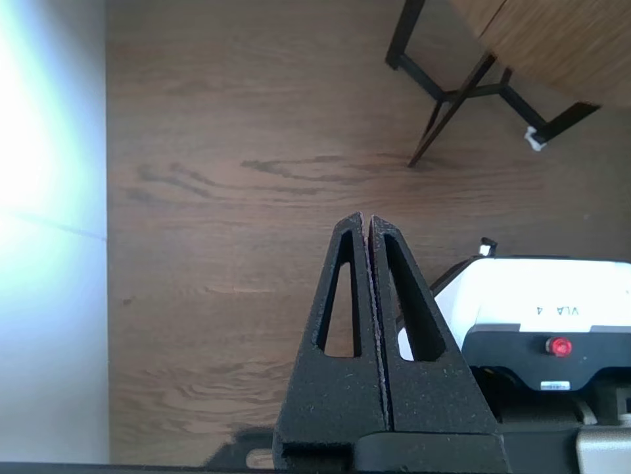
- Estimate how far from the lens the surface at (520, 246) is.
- Around 84.3 cm.
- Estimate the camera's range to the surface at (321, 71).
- Its depth is about 88.7 cm.
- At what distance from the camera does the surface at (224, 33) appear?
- 89.7 cm, roughly.
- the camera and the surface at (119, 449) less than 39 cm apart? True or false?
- False.
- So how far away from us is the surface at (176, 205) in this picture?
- 85.0 cm, roughly.
